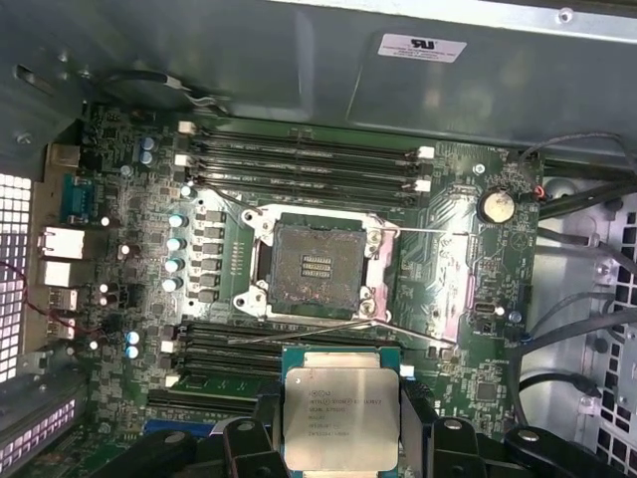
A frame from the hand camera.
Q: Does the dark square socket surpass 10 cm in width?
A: Nope.
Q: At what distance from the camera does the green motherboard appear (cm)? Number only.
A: 26.2
